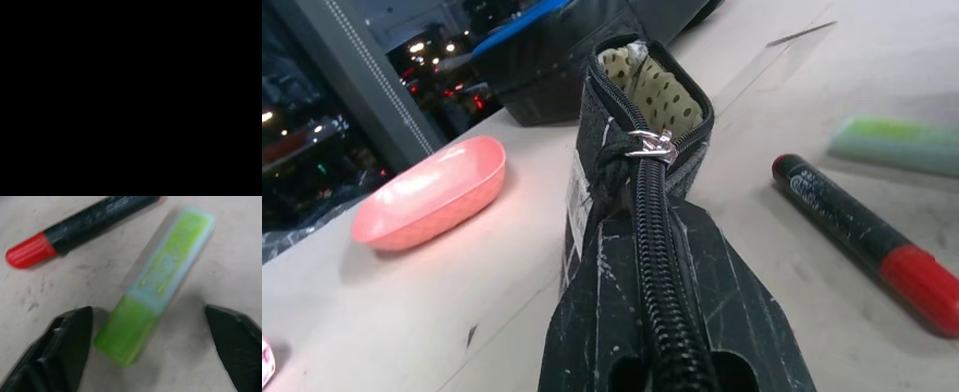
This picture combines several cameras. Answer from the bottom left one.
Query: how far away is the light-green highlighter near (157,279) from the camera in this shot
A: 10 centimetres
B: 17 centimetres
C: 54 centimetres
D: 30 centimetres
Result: A
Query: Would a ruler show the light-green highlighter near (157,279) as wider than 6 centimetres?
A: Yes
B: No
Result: B
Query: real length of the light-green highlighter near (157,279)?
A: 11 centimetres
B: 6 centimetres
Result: A
